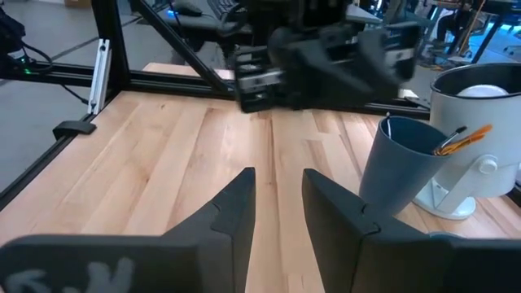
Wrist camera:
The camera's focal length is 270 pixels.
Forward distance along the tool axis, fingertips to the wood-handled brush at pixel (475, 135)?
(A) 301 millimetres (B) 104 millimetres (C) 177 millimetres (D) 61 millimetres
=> (C) 177 millimetres
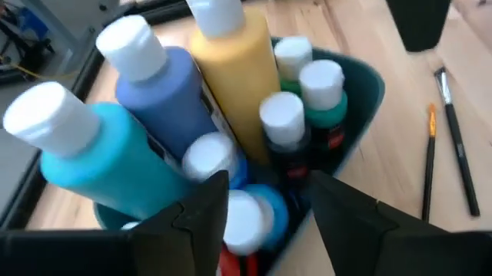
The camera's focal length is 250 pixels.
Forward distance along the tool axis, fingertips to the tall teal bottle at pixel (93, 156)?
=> 10 millimetres.
